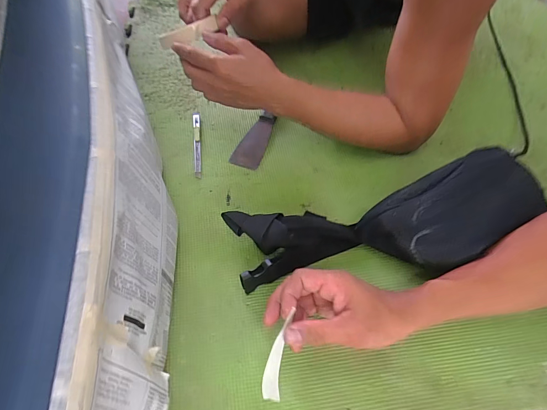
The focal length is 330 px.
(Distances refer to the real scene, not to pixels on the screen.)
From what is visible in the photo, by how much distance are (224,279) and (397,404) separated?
0.238 m

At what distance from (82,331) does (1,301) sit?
49 mm

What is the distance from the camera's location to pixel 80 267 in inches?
9.04

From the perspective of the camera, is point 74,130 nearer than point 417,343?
Yes

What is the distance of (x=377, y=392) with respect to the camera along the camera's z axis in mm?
347

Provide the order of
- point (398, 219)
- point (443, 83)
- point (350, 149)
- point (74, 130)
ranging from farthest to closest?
point (350, 149) > point (443, 83) > point (398, 219) > point (74, 130)

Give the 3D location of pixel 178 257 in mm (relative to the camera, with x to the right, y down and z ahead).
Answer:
(-124, 70, 431)

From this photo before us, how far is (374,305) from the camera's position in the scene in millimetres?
333

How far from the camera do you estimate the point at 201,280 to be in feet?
1.359

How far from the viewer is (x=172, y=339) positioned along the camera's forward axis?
1.212 feet

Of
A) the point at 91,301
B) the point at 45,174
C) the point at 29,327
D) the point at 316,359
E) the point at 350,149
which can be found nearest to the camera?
the point at 29,327

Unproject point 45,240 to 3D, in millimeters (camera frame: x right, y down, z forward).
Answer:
(-156, 25, 225)

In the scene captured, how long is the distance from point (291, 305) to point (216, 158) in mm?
286

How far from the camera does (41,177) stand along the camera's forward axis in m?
0.256

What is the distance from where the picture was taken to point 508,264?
0.358m

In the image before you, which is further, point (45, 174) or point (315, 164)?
point (315, 164)

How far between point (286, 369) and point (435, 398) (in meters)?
0.162

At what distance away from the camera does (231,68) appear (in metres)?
0.451

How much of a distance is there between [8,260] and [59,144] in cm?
11.3

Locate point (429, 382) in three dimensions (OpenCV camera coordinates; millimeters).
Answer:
(171, 195, 356)

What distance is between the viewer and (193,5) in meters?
0.490

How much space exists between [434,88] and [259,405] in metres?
0.451

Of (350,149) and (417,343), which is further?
(350,149)
